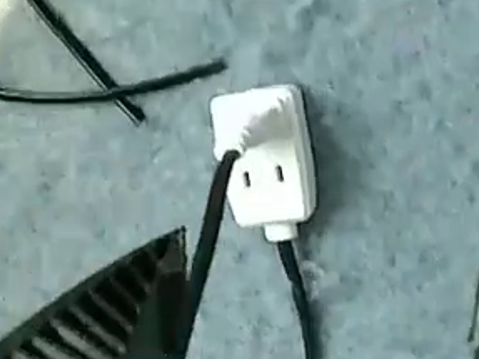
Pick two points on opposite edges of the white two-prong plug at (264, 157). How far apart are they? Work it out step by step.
Actual size ≈ 5.5 cm
Edges: (253, 91), (278, 241)
Size in pixels = √((278 − 253)² + (241 − 91)²) = 152 px
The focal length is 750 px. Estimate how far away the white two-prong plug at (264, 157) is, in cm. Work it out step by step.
Depth = focal length × actual size ÷ size in pixels = 750 × 5.5 ÷ 152 = 27.1 cm
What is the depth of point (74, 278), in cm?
30.6
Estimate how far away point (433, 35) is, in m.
0.259
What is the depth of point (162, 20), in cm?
28.4
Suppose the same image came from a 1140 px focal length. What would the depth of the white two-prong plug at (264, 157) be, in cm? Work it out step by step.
Depth = focal length × actual size ÷ size in pixels = 1140 × 5.5 ÷ 152 = 41.2 cm
